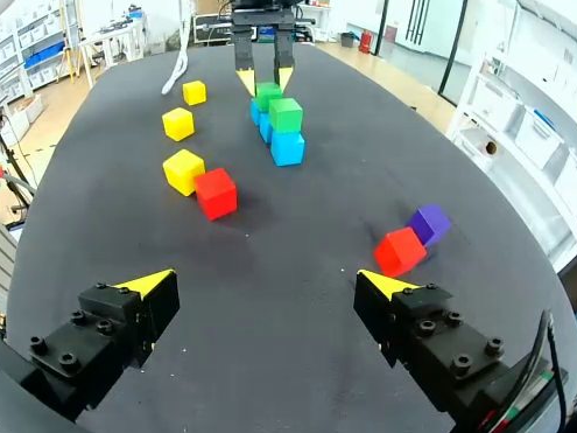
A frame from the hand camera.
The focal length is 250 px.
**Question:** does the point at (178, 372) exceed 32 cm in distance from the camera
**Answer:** no

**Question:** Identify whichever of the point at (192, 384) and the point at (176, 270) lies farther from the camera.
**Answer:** the point at (176, 270)

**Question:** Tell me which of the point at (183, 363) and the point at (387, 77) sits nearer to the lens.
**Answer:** the point at (183, 363)

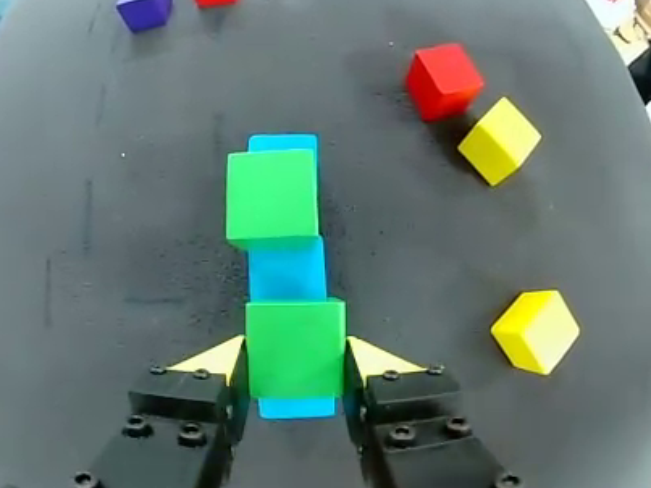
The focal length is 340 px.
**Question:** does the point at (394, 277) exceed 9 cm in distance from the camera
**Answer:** yes

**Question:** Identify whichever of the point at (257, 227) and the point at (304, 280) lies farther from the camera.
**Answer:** the point at (304, 280)

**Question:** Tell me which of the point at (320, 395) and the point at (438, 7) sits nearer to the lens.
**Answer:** the point at (320, 395)

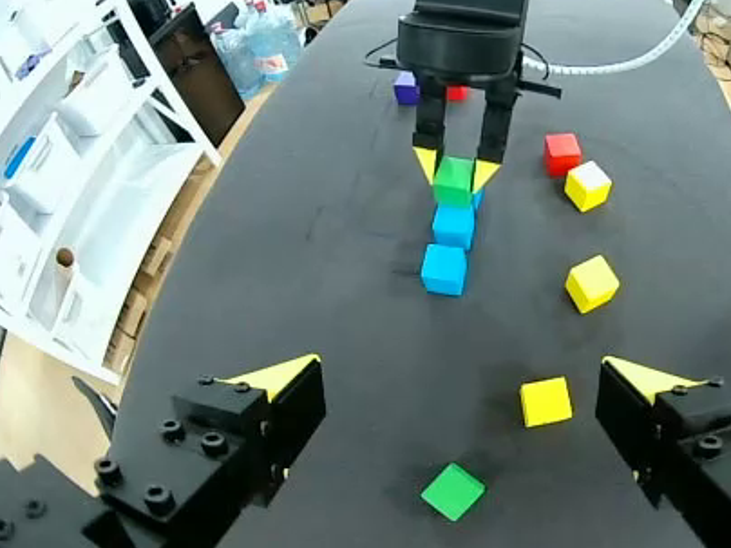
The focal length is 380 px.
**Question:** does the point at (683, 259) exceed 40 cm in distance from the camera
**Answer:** no

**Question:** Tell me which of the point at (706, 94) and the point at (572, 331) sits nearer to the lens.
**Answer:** the point at (572, 331)

